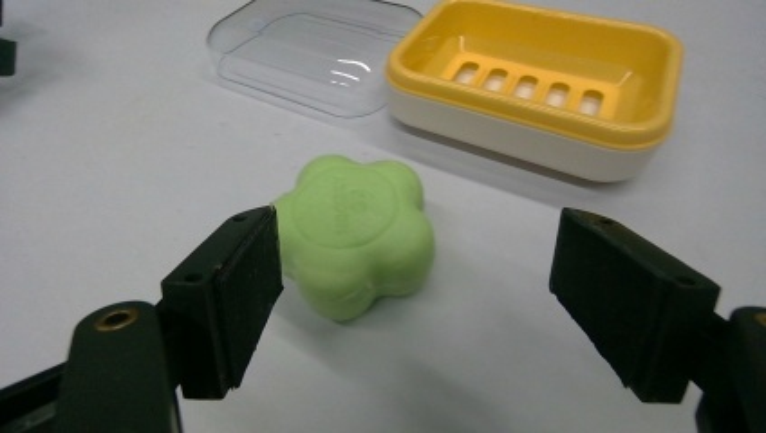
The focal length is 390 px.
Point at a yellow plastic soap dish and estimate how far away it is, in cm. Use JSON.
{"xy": [539, 83], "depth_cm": 21.8}
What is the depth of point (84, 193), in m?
0.201
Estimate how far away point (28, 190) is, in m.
0.204
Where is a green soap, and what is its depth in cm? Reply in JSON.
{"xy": [354, 226], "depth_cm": 13.5}
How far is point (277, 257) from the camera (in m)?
0.097
